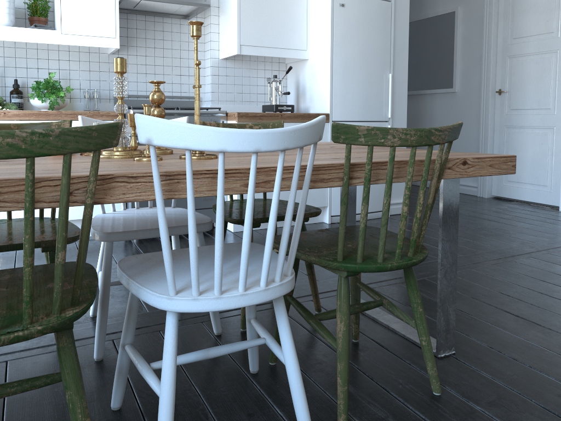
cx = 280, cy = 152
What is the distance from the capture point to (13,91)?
343 cm

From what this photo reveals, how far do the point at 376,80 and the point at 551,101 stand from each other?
190 cm

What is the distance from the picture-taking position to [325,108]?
383cm

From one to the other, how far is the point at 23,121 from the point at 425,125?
4477 mm

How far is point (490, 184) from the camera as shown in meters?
5.18

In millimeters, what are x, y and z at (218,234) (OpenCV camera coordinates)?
(-133, 174, 1030)

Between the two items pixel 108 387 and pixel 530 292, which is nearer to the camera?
pixel 108 387

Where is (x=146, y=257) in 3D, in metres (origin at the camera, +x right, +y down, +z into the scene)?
(-0.38, 0.30, 1.36)

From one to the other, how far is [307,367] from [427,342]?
16.4 inches

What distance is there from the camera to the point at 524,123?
483 centimetres

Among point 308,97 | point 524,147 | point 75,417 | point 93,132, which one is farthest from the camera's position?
point 524,147

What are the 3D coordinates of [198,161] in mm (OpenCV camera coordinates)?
(-225, 25, 1328)

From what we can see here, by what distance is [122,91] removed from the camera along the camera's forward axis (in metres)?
1.48

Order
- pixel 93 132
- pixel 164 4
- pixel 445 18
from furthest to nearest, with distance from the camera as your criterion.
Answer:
pixel 445 18 > pixel 164 4 > pixel 93 132

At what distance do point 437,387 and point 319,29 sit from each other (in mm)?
2970

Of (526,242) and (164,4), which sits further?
(164,4)

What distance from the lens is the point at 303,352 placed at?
172cm

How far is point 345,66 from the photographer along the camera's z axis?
381cm

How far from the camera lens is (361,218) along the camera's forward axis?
1.29 metres

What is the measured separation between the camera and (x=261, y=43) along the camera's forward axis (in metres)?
3.82

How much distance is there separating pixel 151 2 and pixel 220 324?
8.42 ft

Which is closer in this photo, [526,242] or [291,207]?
[291,207]

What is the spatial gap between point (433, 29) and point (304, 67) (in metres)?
2.45
